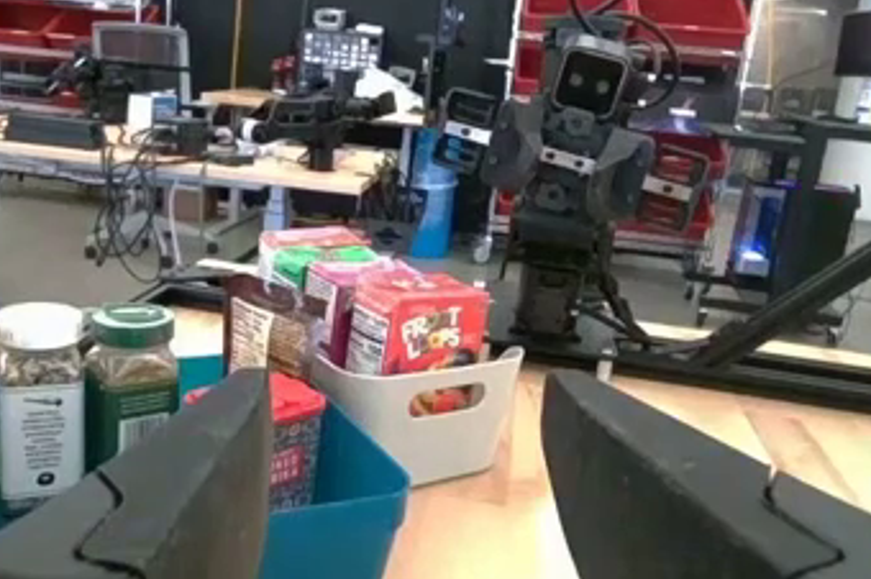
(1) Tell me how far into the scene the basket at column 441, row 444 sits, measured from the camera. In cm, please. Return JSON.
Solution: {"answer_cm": 51.1}
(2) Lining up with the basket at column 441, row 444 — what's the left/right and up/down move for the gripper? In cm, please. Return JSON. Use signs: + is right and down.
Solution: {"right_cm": 5.3, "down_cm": 22.0}
